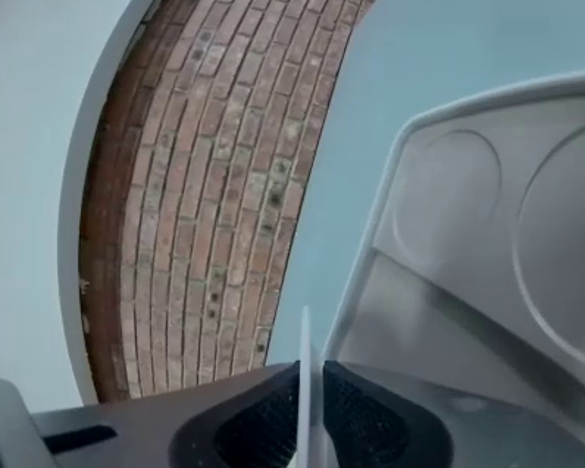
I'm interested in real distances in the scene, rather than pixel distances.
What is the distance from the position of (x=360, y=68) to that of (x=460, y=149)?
1.627 ft

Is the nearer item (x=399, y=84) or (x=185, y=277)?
(x=399, y=84)

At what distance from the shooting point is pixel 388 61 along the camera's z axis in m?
0.321

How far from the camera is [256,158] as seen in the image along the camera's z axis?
0.684 meters

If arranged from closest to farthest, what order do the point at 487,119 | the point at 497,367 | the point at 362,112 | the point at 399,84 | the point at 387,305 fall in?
the point at 497,367
the point at 487,119
the point at 387,305
the point at 399,84
the point at 362,112

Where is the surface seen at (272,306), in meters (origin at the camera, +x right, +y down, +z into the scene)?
(-0.072, 0.253, 0.749)

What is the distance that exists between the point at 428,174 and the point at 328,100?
2.215 ft

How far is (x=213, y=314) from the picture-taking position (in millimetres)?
724

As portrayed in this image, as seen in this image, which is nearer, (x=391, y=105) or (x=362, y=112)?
(x=391, y=105)

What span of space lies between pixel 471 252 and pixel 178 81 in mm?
862

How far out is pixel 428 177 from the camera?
14.4cm

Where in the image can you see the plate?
[304,436]

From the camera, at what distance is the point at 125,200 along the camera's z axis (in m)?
0.643

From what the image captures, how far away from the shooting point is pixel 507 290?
0.070 m

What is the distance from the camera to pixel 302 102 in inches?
26.75

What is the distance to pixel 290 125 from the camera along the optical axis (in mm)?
685

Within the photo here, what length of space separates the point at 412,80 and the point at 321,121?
0.487m

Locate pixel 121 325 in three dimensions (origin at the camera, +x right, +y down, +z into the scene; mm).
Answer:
(-643, 319, 681)
